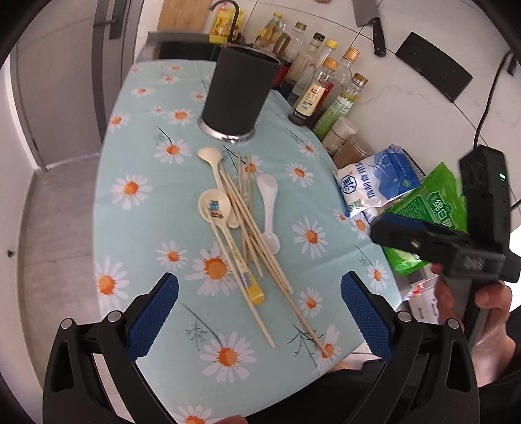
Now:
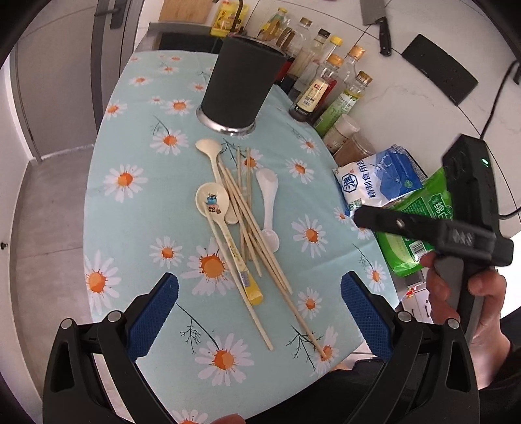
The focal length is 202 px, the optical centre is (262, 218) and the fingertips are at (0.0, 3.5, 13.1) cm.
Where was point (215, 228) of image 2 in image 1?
[218, 233]
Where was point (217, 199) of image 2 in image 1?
[219, 204]
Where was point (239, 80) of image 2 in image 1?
[236, 89]
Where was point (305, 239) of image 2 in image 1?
[305, 241]
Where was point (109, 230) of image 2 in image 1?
[118, 237]
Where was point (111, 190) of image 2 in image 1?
[118, 198]
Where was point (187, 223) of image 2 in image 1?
[191, 227]
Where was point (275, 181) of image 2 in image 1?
[275, 185]
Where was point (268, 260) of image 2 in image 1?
[269, 262]
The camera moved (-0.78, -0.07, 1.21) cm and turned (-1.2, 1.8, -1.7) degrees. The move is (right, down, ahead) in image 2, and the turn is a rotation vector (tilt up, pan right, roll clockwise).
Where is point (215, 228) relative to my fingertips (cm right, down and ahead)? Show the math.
Match in image 1: (218, 233)
Lens distortion: small
Without the rotation = (218, 233) rotated by (1.2, -1.8, 1.7) degrees = (211, 227)
Parallax in x = 211 - 215 = -4 px, too small to triangulate
Estimated depth ~ 23.1 cm
Right of the camera = (x - centre x) * depth / focal length = (215 - 262) * 23.1 / 202 = -5.4 cm
Down from the camera = (y - centre y) * depth / focal length = (228 - 218) * 23.1 / 202 = 1.1 cm
From the fingertips = (right, down, depth) - fingertips = (-5.4, 1.1, 23.1) - (0.0, 3.5, 13.1) = (-5.4, -2.4, 10.0) cm
Is that point where the fingertips would close? no
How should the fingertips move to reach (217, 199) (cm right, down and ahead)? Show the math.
Match in image 1: (219, 204)
Lens distortion: small
Without the rotation = (219, 204) rotated by (1.2, -1.8, 1.7) degrees = (213, 198)
Parallax in x = 213 - 217 = -4 px, too small to triangulate
Estimated depth ~ 25.2 cm
Right of the camera ~ -5.7 cm
Down from the camera ~ -2.5 cm
From the fingertips = (right, down, depth) - fingertips = (-5.7, -2.5, 25.2) - (0.0, 3.5, 13.1) = (-5.7, -6.0, 12.1) cm
Is that point where the fingertips would close? no
